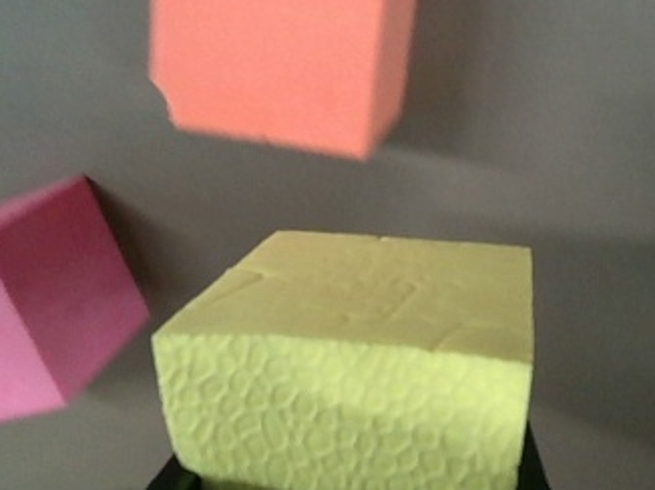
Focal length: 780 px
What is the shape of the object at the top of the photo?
A block, roughly cube-shaped
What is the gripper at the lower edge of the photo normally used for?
It is normally used for grasping and holding objects.
At what distance from the camera does the orange block near column 282, row 19 appear?
roughly 7.4 inches
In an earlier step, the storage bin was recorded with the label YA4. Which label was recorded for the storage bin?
The label recorded for the storage bin was YA4.
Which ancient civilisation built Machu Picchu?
The Inca civilisation
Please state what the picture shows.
The picture shows a yellow block with a textured side at the bottom, an orange-red block at the top and a pink block at the left, all against a grey surface.
